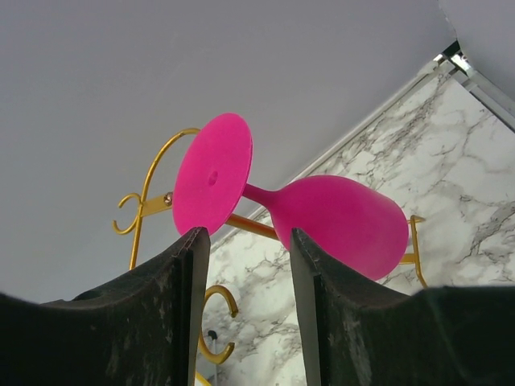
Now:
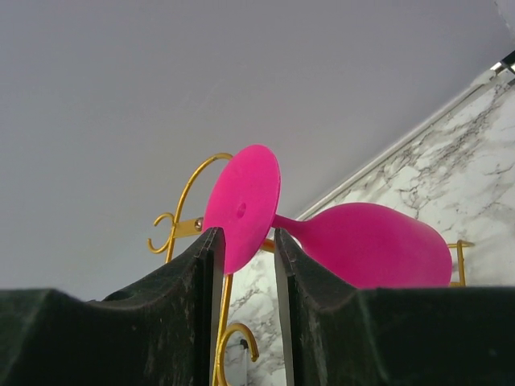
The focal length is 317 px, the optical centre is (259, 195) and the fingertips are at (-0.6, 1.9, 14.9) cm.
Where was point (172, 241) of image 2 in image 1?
[140, 220]
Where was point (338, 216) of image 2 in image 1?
[308, 187]
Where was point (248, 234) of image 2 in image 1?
[219, 202]
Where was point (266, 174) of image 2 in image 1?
[238, 141]
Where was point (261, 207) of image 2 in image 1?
[233, 175]
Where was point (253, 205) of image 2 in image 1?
[225, 173]
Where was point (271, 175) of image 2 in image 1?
[243, 143]
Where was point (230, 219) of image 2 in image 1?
[201, 189]
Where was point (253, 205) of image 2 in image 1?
[225, 173]
